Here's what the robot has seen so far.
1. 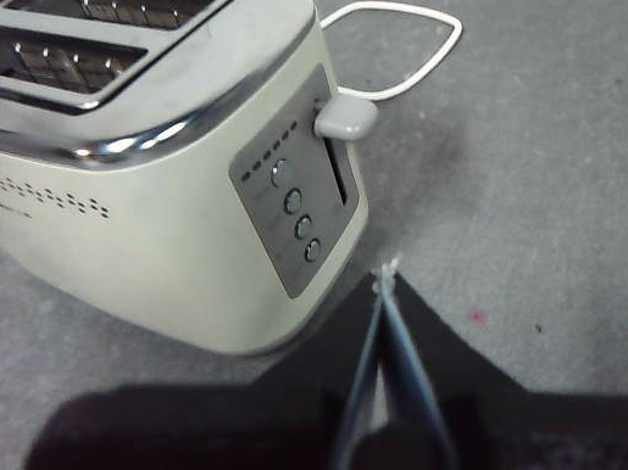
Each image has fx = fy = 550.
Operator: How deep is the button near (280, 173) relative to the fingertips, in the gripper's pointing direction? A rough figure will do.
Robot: 14cm
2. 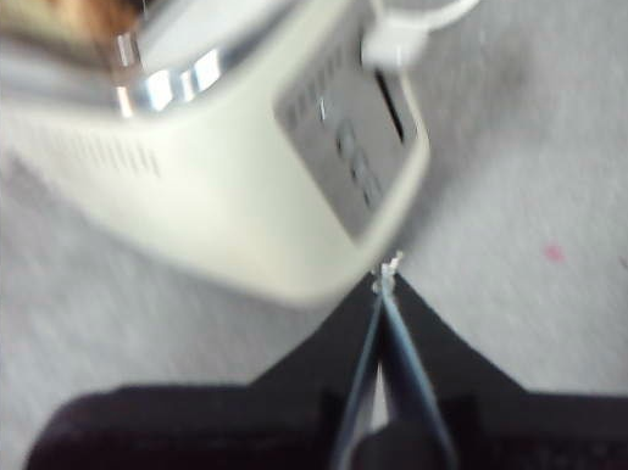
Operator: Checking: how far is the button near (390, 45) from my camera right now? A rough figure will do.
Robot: 26cm
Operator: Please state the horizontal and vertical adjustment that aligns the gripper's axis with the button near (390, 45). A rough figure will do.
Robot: 0cm to the left and 4cm up
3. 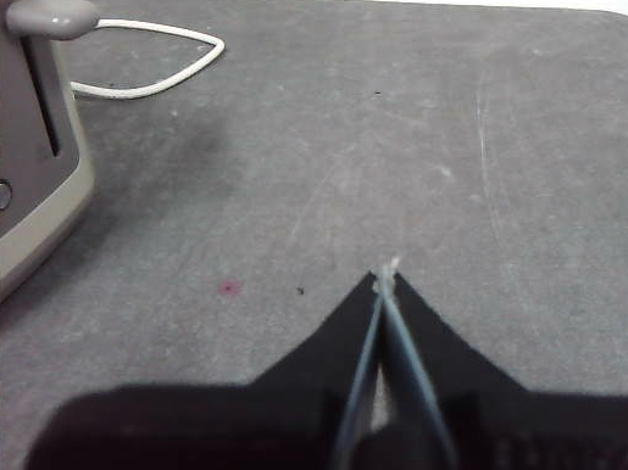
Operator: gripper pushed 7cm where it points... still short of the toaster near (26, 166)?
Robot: Yes
